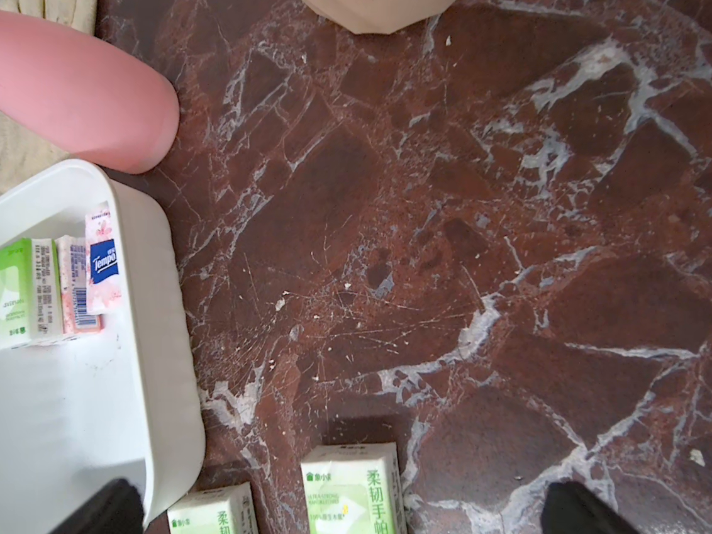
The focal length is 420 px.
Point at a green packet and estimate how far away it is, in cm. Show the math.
Position in the image: (349, 476)
Edges: (311, 533), (404, 521)
Span in the image = √((404 − 311)² + (533 − 521)²) = 94 px
True span ≈ 5.5 cm
Depth = focal length × true span / span in the image = 420 × 5.5 / 94 = 24.6 cm
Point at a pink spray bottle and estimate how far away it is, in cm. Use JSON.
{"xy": [51, 75], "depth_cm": 26.8}
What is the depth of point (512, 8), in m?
0.258
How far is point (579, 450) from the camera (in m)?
0.227
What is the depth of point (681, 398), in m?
0.213
